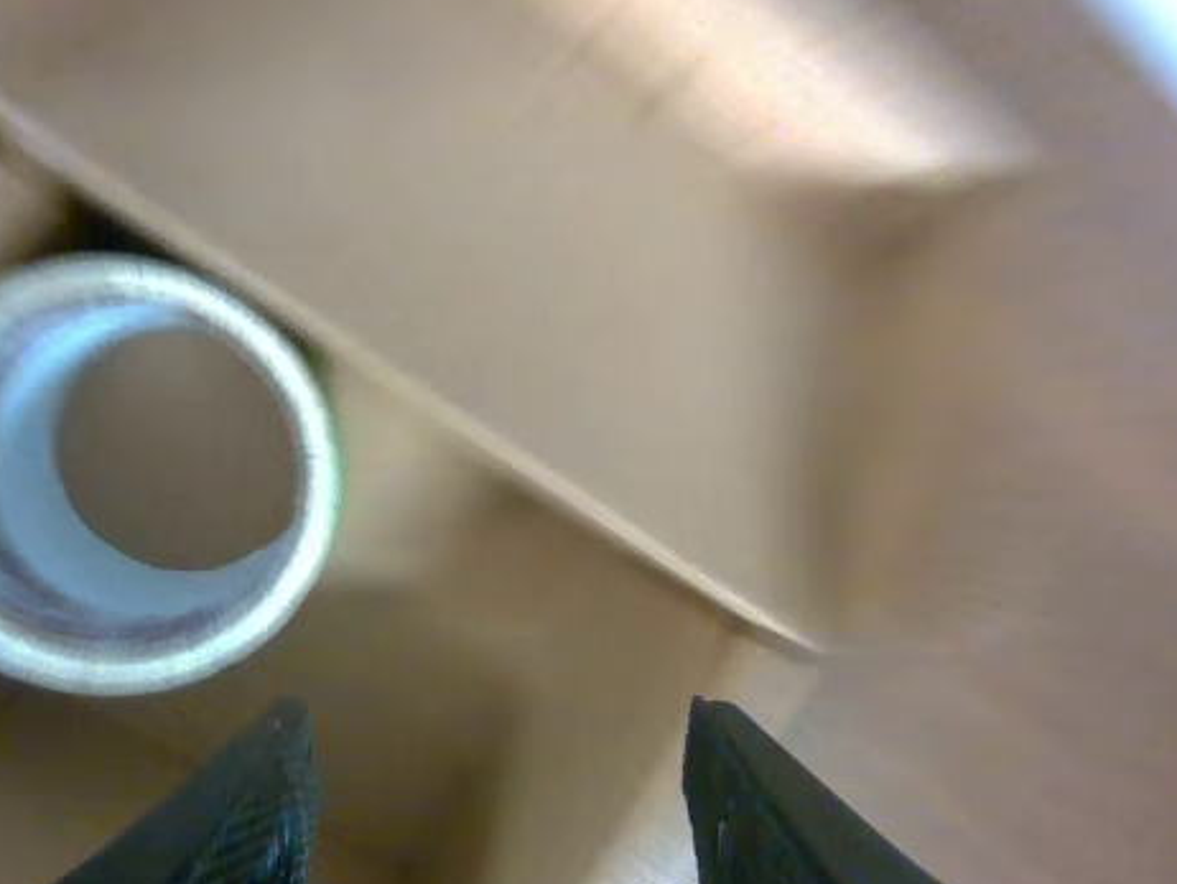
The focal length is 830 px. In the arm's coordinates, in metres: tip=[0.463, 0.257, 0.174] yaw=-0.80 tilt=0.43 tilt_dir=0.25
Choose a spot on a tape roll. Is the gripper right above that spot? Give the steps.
Tape roll: pixel (85, 620)
Where the gripper would land: (385, 512)
Error right in the image ≈ -0.075 m
Error up in the image ≈ -0.015 m
Image right, in the arm's axes = (cos(yaw), sin(yaw)) = (cos(-0.80), sin(-0.80)) = (0.697, -0.717)
Image up, in the arm's axes = (-sin(yaw), cos(yaw)) = (0.717, 0.697)
Move = error right × image right + error up × image up = -0.075 × (0.697, -0.717) + (-0.015) × (0.717, 0.697) = (-0.063, 0.043) m
Target = tip + move = (0.463, 0.257) + (-0.063, 0.043) = (0.400, 0.300) m
Length of the move = √((-0.063)² + 0.043²) = 0.076 m
Lined up (within 0.02 m)? 0.076 ≥ 0.02, so no
